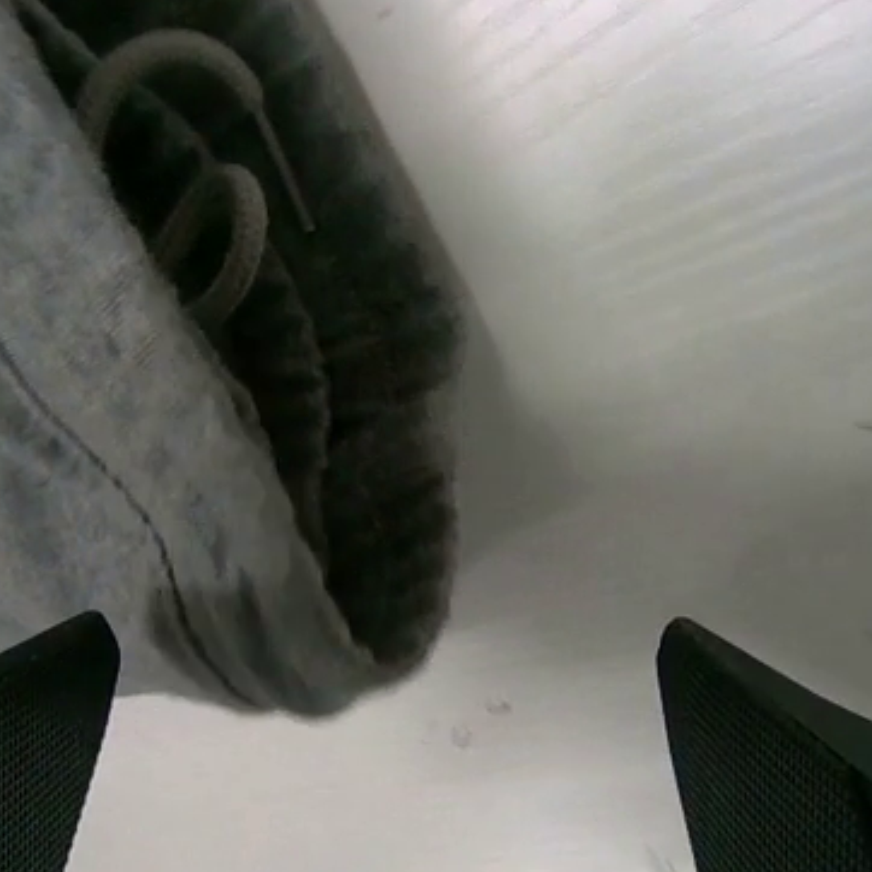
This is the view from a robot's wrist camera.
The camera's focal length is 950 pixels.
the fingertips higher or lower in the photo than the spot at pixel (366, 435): lower
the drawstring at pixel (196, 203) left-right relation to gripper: left
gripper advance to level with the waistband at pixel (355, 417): 41mm
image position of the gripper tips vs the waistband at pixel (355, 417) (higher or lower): lower
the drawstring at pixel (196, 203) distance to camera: 156mm
